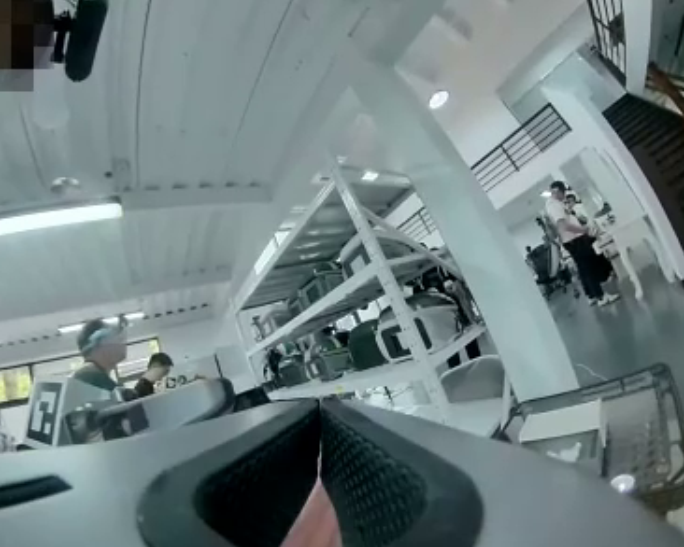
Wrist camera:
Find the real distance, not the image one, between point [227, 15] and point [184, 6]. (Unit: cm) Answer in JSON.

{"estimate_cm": 22.7}

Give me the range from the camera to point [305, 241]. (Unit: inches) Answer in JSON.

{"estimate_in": 63.5}

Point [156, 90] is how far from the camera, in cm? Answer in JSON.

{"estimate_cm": 123.8}

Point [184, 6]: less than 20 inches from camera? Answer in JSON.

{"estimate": false}

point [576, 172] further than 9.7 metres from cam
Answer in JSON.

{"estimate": false}

